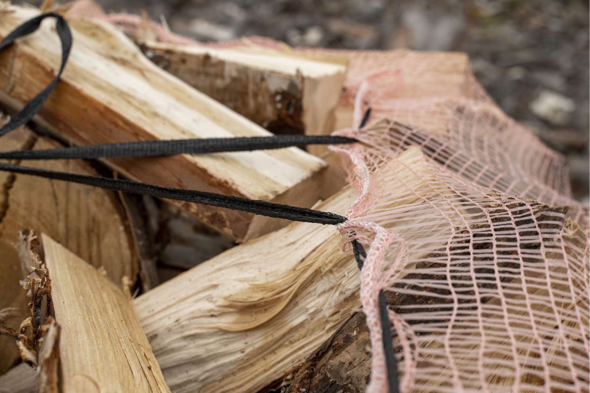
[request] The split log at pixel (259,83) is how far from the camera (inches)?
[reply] Around 22.8 inches.
